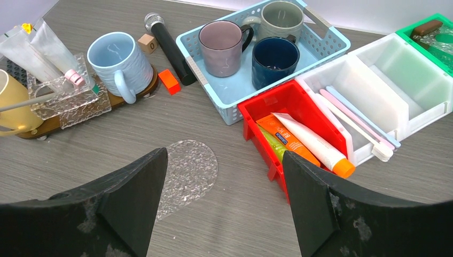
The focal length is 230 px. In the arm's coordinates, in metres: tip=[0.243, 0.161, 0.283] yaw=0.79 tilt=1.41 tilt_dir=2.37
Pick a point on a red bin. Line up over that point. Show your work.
Red bin: pixel (250, 120)
Spot straight below the gripper: (236, 221)
Offset right in the picture ≈ 0.027 m
Offset up in the picture ≈ 0.143 m
Picture right, in the arm's axes = (cos(yaw), sin(yaw)) = (cos(0.79), sin(0.79)) = (0.704, 0.710)
Picture up, in the arm's axes = (-sin(yaw), cos(yaw)) = (-0.710, 0.704)
Move = offset right × picture right + offset up × picture up = 0.027 × (0.704, 0.710) + 0.143 × (-0.710, 0.704) = (-0.083, 0.120) m
Target = tip + move = (0.243, 0.161) + (-0.083, 0.120) = (0.160, 0.281) m
Length of the move = √((-0.083)² + 0.120²) = 0.146 m
Already lined up (within 0.02 m)? 0.146 ≥ 0.02, so no
